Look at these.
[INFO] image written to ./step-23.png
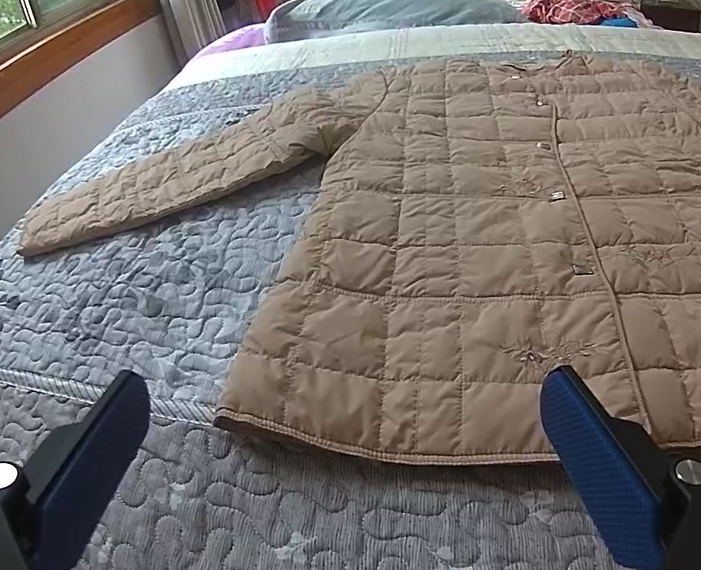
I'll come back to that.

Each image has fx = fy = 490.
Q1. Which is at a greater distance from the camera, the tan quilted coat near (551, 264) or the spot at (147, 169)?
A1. The spot at (147, 169).

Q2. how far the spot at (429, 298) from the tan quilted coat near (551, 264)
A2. About 101 mm.

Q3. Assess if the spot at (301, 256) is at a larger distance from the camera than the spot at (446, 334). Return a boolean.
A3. True

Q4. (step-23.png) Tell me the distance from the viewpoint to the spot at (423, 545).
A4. About 249 mm.

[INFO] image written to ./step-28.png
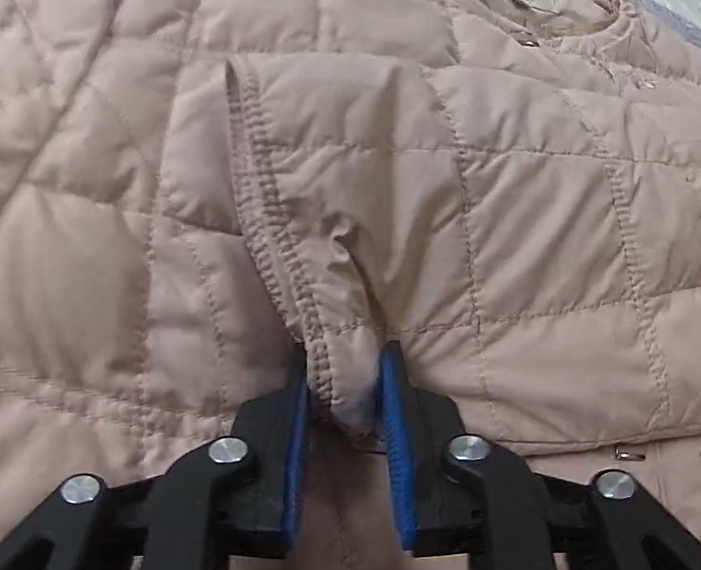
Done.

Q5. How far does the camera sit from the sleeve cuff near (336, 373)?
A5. About 115 mm.

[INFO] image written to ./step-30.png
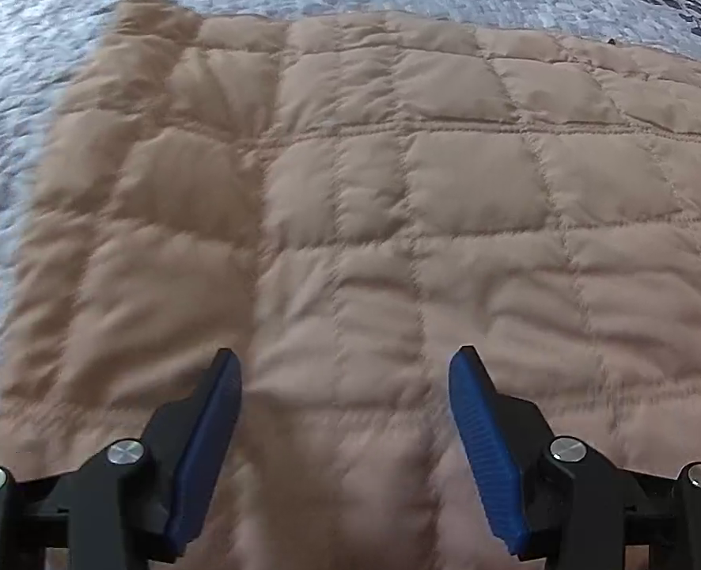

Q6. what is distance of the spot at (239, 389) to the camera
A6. About 113 mm.

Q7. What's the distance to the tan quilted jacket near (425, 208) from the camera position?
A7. About 161 mm.

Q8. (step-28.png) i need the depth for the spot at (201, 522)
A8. About 65 mm.

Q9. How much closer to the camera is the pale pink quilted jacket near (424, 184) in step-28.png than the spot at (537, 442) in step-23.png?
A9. 120 mm.

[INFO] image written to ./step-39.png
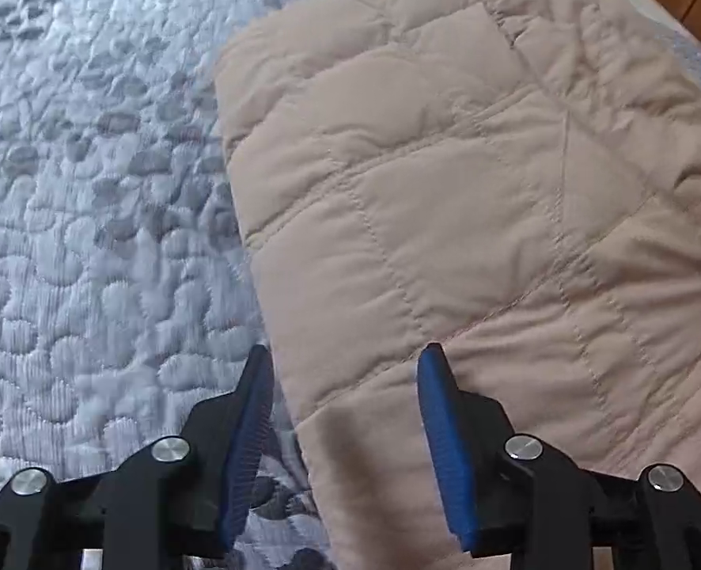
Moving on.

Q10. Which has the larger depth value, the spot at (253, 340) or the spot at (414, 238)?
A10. The spot at (253, 340).

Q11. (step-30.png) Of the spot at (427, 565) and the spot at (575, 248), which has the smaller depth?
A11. The spot at (427, 565).

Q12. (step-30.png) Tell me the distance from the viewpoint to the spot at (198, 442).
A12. About 83 mm.

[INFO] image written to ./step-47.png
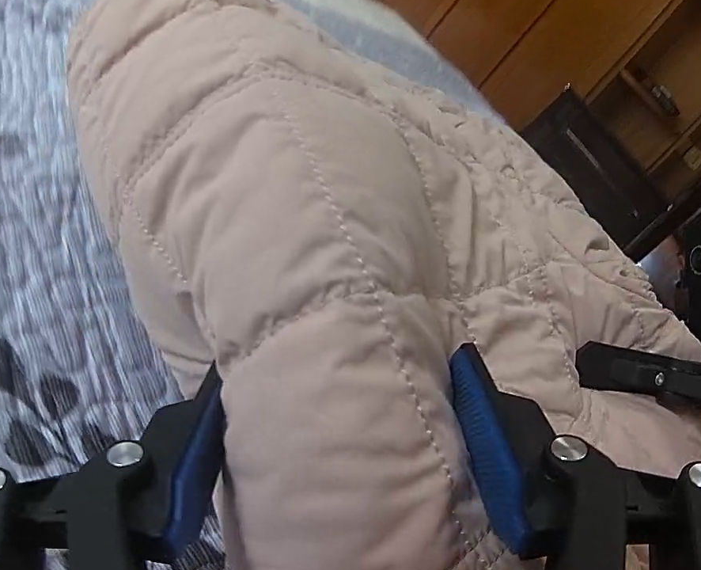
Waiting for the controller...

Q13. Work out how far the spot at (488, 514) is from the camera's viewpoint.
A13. About 81 mm.

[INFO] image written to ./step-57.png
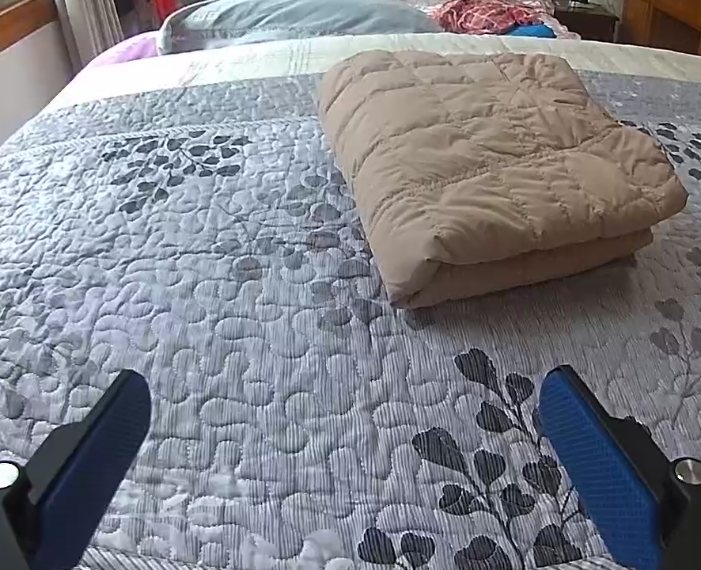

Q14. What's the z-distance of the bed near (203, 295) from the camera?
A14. About 348 mm.

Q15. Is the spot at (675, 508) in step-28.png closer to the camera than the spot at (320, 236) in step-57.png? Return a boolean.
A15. True

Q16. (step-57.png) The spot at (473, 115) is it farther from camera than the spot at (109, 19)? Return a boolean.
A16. False

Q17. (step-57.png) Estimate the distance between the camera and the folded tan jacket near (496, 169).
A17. About 309 mm.

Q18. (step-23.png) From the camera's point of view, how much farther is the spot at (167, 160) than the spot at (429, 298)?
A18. About 232 mm.

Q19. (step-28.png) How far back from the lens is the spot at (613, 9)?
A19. About 261 mm.

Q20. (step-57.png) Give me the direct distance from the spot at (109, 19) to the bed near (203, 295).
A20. About 1994 mm.

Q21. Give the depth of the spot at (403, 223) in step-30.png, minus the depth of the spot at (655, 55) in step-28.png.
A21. -96 mm.

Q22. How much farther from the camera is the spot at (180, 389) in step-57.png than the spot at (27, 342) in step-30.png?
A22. 176 mm.

